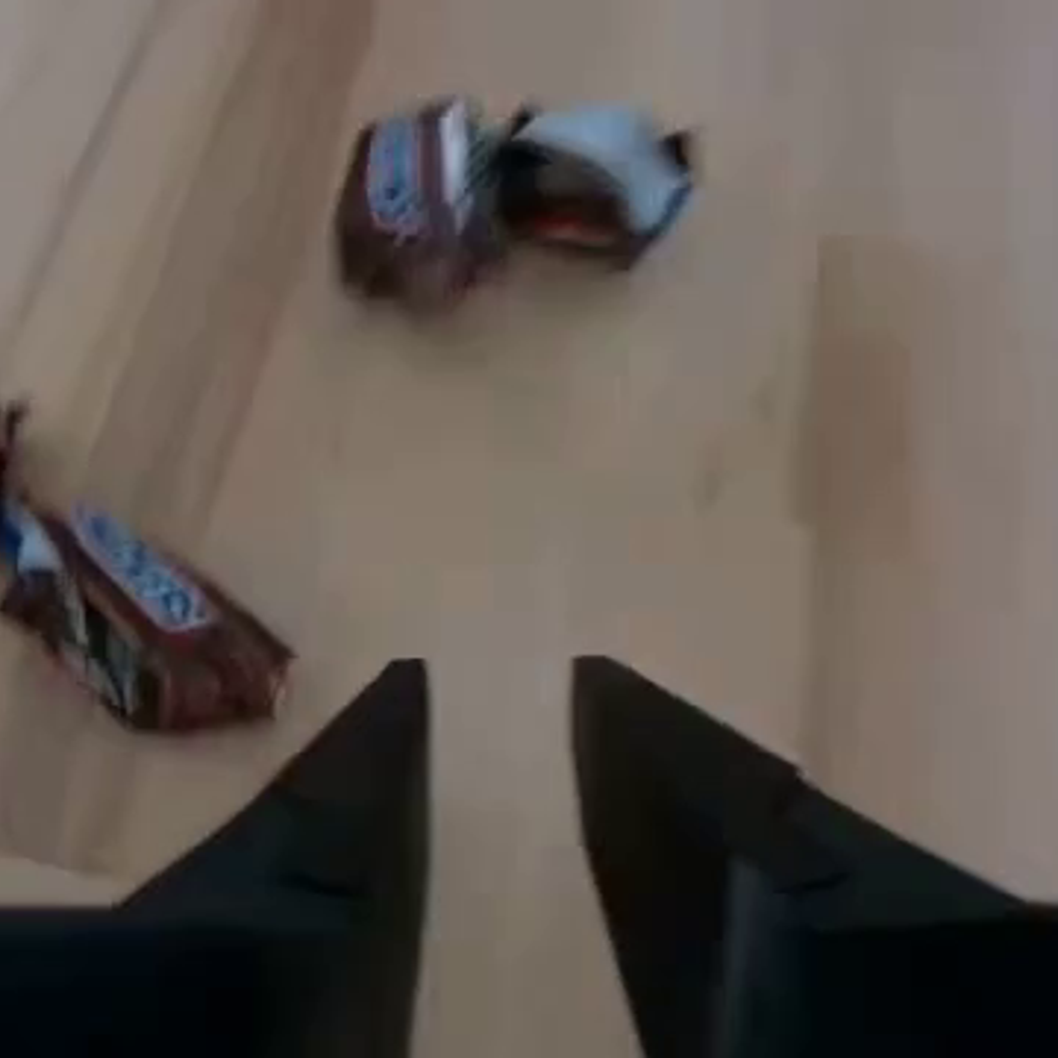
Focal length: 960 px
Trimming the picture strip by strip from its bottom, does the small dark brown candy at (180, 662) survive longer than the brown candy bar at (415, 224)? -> no
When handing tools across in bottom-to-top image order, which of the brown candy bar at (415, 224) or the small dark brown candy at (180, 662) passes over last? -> the brown candy bar
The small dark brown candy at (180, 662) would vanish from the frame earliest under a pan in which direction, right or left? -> right
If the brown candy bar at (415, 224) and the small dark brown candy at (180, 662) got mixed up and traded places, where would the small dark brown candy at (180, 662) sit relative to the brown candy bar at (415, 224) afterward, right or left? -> right
